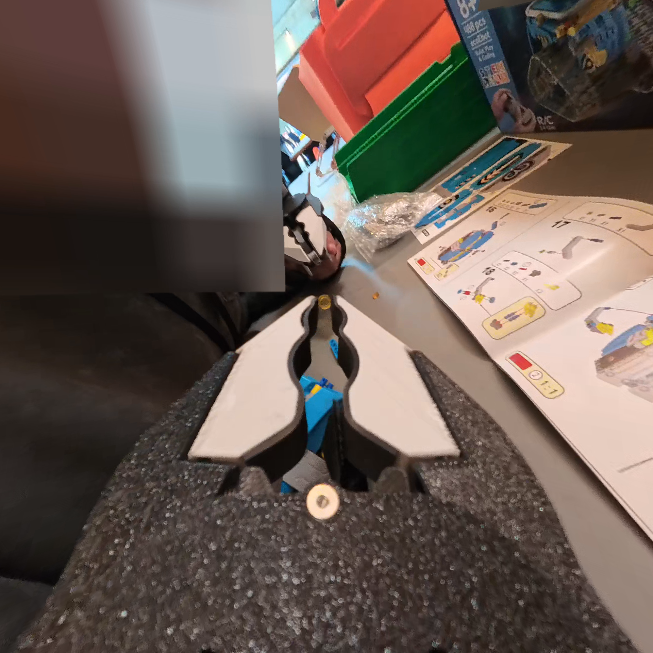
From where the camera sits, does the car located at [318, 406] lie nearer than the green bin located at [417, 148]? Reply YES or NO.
YES

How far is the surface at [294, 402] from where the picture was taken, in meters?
Somewhere near 0.076 m.

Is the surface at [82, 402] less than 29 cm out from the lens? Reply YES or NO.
YES

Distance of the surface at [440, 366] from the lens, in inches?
Around 8.4 in.

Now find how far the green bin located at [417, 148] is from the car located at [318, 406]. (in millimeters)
Roughly 429 mm in a straight line.

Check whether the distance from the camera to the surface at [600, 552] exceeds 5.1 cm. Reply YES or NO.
YES

